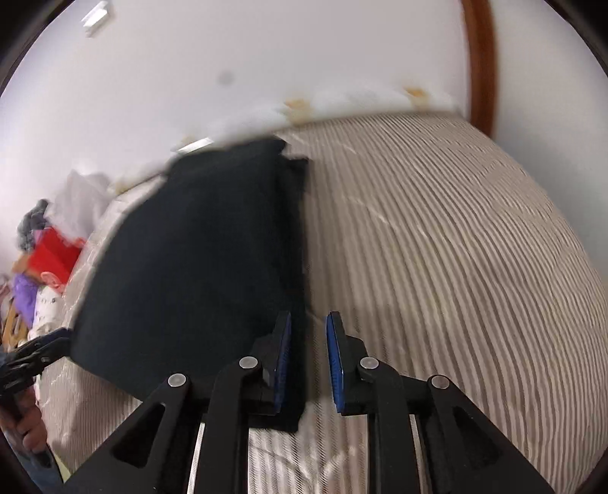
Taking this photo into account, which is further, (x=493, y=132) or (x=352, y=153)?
(x=493, y=132)

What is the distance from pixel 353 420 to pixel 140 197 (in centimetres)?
54.9

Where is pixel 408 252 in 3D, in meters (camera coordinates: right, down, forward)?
(0.081, -0.001, 0.180)

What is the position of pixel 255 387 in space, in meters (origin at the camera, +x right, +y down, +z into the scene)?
(-0.018, 0.044, 0.067)

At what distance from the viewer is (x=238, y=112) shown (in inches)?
16.89

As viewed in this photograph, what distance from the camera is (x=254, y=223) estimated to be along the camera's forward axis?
6.62 inches

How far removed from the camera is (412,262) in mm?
173

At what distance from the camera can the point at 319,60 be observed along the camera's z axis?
36.7 cm

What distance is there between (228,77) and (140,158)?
315 mm

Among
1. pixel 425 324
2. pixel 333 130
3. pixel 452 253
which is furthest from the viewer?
pixel 333 130

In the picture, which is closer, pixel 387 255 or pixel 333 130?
pixel 387 255

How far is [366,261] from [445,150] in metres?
0.231

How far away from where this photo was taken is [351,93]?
395 millimetres

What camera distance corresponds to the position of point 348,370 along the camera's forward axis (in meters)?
0.075

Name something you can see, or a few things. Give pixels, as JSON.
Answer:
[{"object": "garment", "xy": [198, 258]}]

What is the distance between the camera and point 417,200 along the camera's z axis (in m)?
0.217

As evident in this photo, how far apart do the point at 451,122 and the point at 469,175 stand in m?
0.204

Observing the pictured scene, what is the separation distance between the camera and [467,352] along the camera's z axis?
0.116 meters
